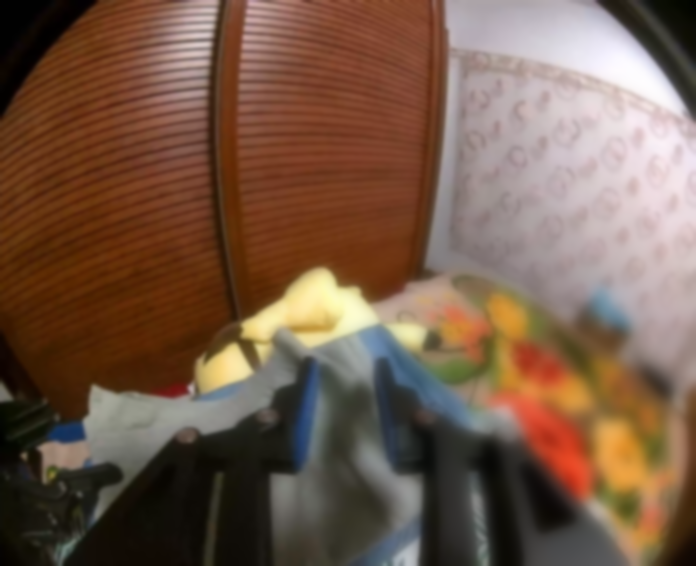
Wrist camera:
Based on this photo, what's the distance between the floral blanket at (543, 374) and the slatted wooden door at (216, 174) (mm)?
976mm
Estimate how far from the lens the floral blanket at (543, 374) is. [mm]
604mm
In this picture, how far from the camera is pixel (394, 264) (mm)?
1046mm
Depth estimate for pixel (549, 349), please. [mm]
697mm
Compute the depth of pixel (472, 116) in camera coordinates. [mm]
1464mm
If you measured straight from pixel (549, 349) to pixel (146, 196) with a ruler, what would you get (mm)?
1162mm
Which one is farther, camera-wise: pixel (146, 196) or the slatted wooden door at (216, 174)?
the slatted wooden door at (216, 174)
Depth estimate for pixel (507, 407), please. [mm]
504mm
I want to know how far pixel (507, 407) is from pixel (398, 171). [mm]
756mm
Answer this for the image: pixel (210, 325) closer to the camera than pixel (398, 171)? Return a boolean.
true
